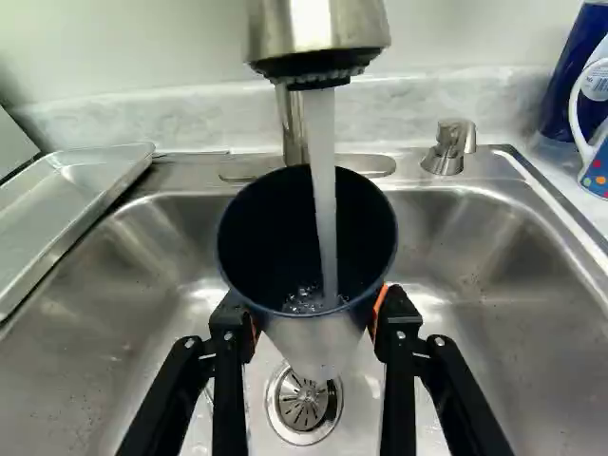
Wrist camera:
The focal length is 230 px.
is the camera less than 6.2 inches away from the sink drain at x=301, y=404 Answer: No.
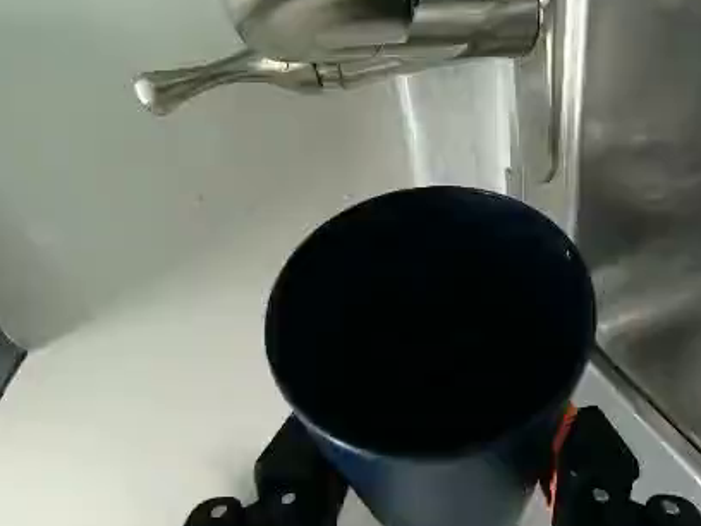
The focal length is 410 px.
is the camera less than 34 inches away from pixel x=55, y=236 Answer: Yes.
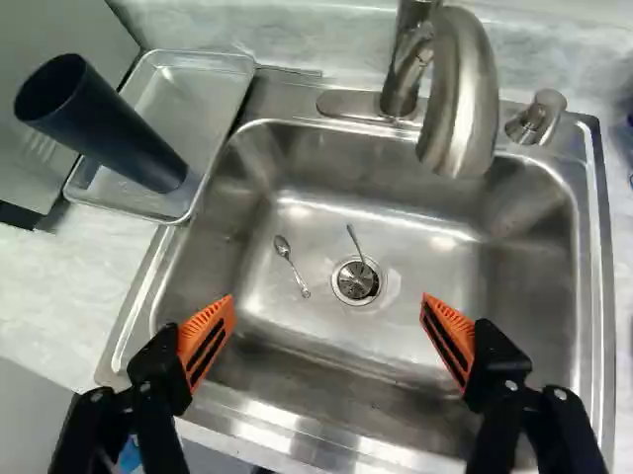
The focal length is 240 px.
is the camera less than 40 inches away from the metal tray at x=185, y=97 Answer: Yes.
